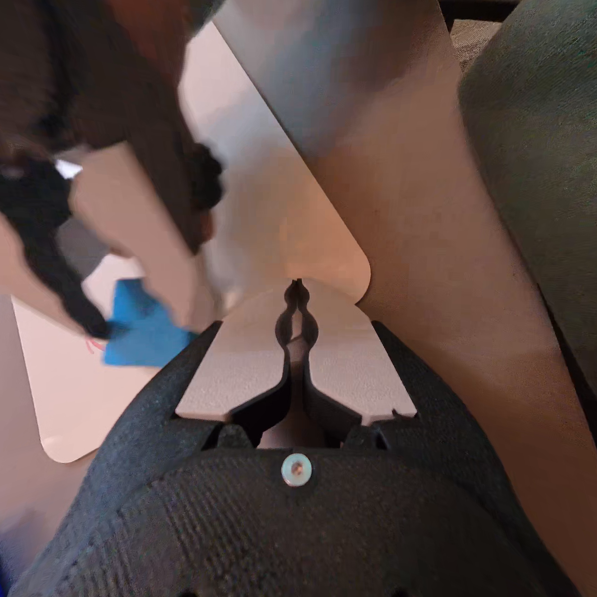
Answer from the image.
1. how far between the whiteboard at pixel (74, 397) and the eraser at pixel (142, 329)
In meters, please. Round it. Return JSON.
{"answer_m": 0.08}
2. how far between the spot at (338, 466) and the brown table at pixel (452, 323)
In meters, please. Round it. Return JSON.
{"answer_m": 0.11}
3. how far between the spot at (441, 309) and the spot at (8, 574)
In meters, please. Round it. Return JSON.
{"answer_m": 0.29}
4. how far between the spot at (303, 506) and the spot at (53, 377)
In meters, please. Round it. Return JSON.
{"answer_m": 0.20}
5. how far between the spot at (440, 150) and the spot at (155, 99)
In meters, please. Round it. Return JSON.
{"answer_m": 0.15}
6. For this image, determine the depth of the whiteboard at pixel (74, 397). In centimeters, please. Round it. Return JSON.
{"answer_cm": 16}
